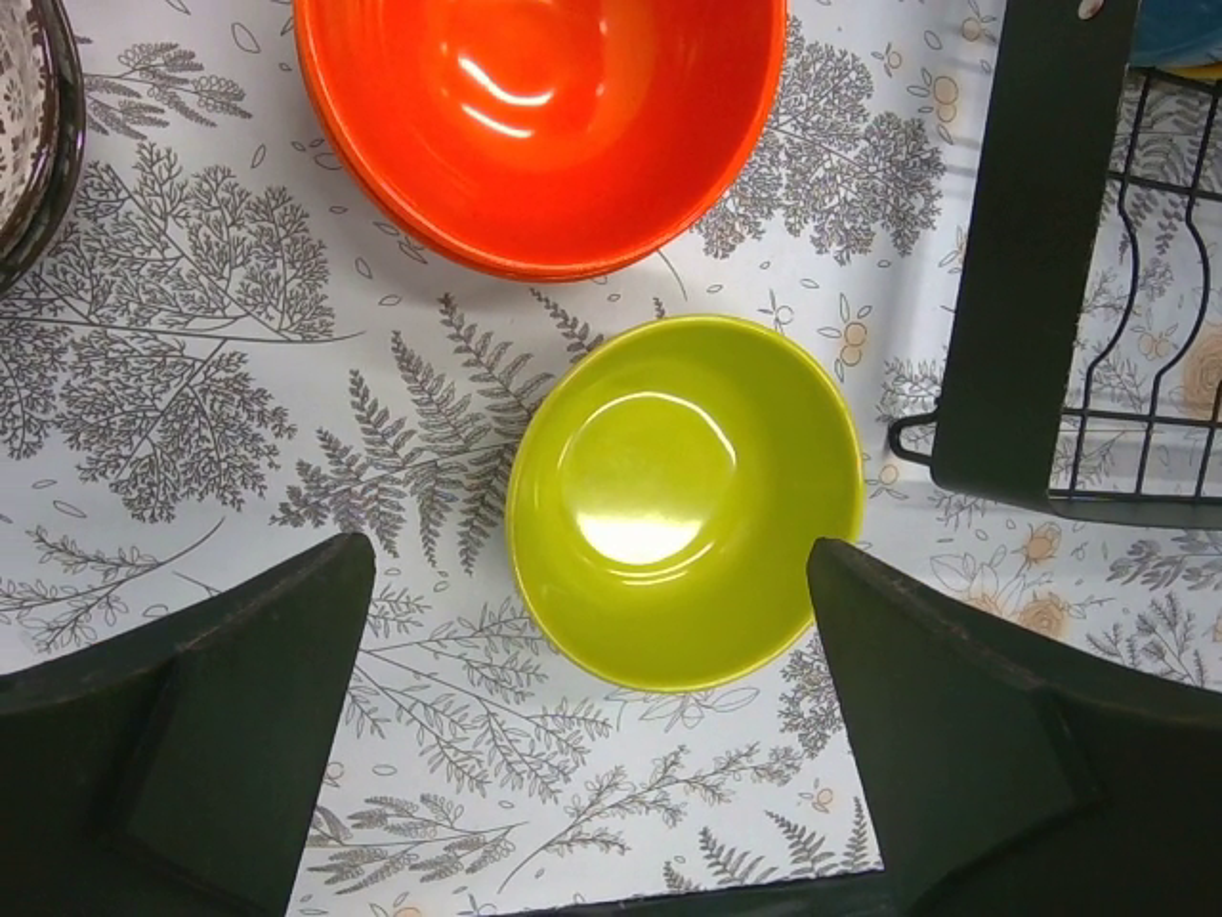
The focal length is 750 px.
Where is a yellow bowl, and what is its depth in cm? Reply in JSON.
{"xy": [684, 467], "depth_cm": 25.9}
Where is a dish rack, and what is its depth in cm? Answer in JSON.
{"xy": [1093, 386], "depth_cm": 32.0}
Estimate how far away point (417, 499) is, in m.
0.246
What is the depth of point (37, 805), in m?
0.062
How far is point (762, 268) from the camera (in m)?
0.266
